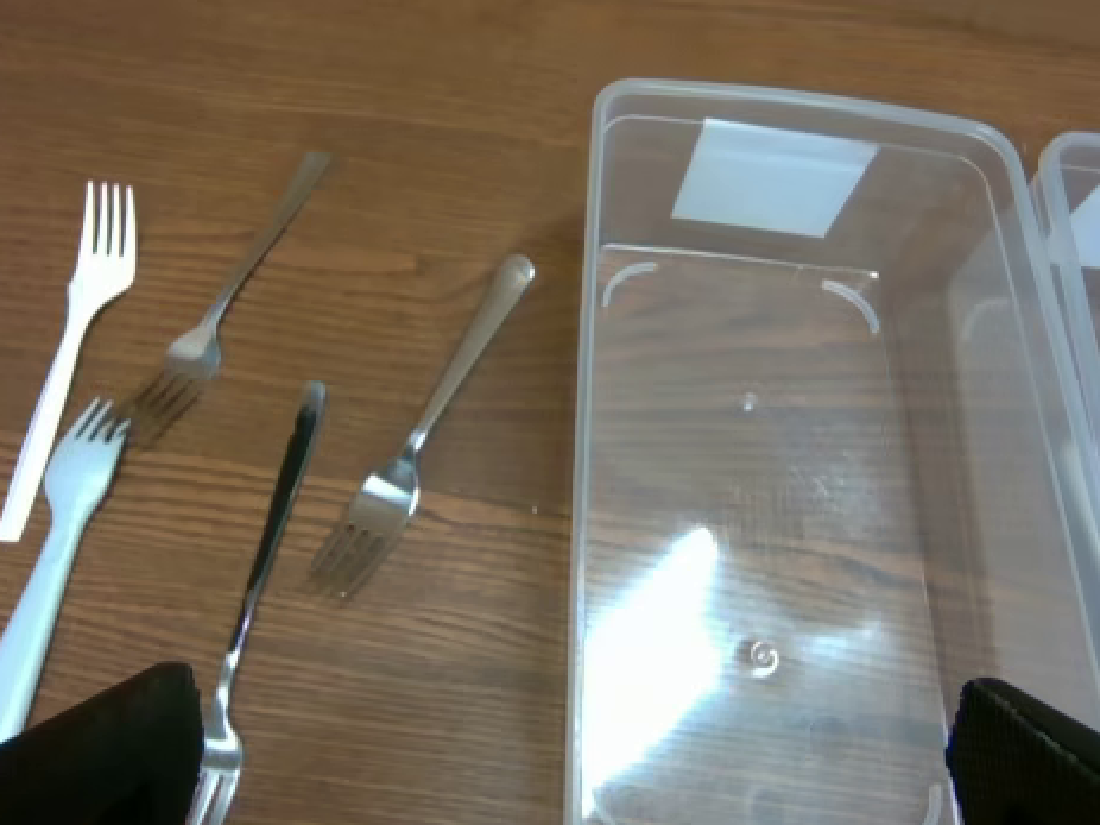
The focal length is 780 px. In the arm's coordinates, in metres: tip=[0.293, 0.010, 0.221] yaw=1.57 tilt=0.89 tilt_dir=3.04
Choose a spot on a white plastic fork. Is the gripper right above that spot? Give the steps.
White plastic fork: pixel (110, 229)
Going straight down, the gripper lands at: (502, 751)
Offset right in the image ~ -0.202 m
Offset up in the image ~ 0.232 m
Image right, in the arm's axes = (cos(yaw), sin(yaw)) = (cos(1.57), sin(1.57)) = (0.001, 1.000)
Image up, in the arm's axes = (-sin(yaw), cos(yaw)) = (-1.000, 0.001)
Move = offset right * image right + offset up * image up = -0.202 * (0.001, 1.000) + 0.232 * (-1.000, 0.001) = (-0.232, -0.202) m
Goal = tip + move = (0.293, 0.010) + (-0.232, -0.202) = (0.061, -0.192) m
Distance to move = sqrt((-0.232)**2 + (-0.202)**2) = 0.308 m
Lined up (within 0.02 m)? 0.308 >= 0.02, so no
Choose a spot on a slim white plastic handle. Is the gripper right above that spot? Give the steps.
Slim white plastic handle: pixel (36, 450)
Going straight down, the gripper lands at: (502, 751)
Offset right in the image ~ -0.204 m
Offset up in the image ~ 0.116 m
Image right, in the arm's axes = (cos(yaw), sin(yaw)) = (cos(1.57), sin(1.57)) = (0.001, 1.000)
Image up, in the arm's axes = (-sin(yaw), cos(yaw)) = (-1.000, 0.001)
Move = offset right * image right + offset up * image up = -0.204 * (0.001, 1.000) + 0.116 * (-1.000, 0.001) = (-0.116, -0.204) m
Goal = tip + move = (0.293, 0.010) + (-0.116, -0.204) = (0.177, -0.194) m
Distance to move = sqrt((-0.116)**2 + (-0.204)**2) = 0.235 m
Lined up (within 0.02 m)? 0.235 >= 0.02, so no
